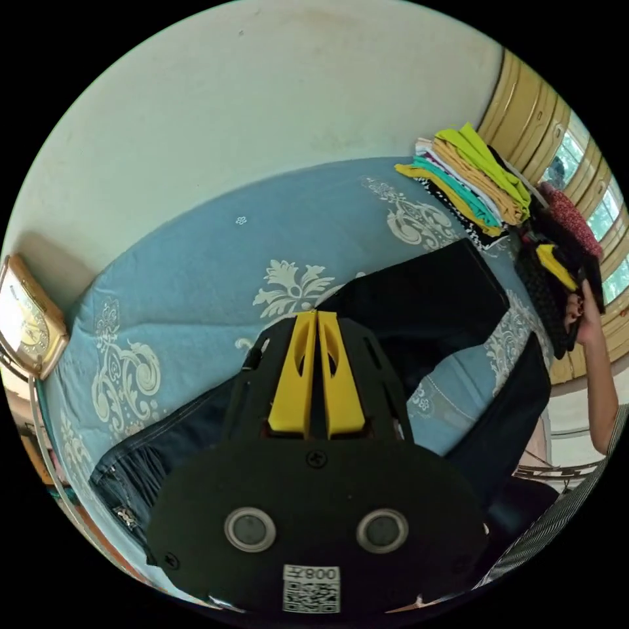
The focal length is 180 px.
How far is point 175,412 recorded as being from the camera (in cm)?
19.4

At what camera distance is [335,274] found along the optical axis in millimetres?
281

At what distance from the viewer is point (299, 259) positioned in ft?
0.932

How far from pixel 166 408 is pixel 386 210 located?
0.544m

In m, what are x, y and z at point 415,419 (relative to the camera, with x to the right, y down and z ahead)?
(0.138, 0.141, 0.216)

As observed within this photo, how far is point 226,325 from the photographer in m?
0.241

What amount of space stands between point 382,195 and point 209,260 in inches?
15.76

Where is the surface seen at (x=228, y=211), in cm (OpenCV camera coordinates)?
(-17.7, -21.6, 30.9)

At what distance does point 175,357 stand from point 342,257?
30.5cm

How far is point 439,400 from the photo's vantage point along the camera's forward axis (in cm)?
22.6

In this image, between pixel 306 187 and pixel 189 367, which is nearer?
pixel 189 367

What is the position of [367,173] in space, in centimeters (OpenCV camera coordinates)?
(13.6, -38.9, 39.1)

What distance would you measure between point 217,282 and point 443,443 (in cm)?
43.0

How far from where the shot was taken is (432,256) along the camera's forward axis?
30.7cm

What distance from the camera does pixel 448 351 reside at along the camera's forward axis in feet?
0.817

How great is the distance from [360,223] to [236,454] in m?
0.373

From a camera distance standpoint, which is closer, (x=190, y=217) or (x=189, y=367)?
(x=189, y=367)

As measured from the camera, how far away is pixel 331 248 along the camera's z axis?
0.296 meters

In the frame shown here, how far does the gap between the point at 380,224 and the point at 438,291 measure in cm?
17.2

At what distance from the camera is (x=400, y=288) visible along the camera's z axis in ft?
0.897
